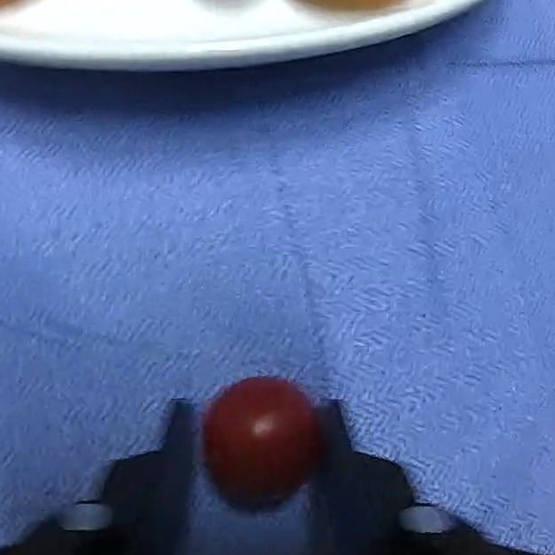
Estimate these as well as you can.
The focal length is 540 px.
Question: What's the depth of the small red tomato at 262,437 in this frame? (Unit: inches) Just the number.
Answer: 4

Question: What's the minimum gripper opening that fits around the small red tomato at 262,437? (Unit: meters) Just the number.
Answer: 0.03

